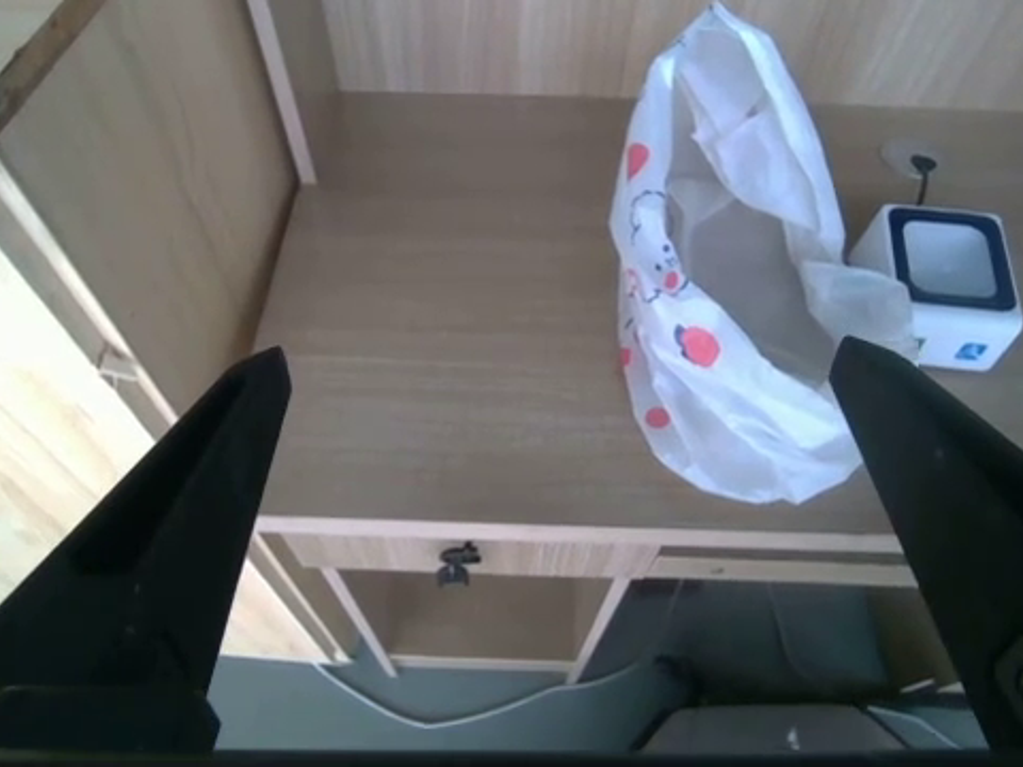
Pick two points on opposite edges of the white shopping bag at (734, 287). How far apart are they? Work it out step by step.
Actual span ≈ 27.2 cm
Edges: (637, 106), (840, 483)
Span in the image = √((840 - 637)² + (483 - 106)²) = 428 px
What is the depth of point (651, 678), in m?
1.086
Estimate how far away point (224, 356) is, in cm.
54.3
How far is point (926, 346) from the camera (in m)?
0.528
